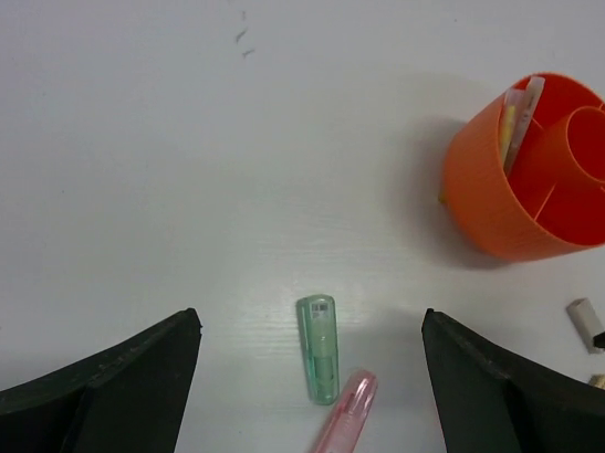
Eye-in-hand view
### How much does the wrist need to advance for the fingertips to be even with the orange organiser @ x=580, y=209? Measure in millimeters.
198

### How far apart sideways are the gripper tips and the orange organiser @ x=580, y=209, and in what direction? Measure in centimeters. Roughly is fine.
23 right

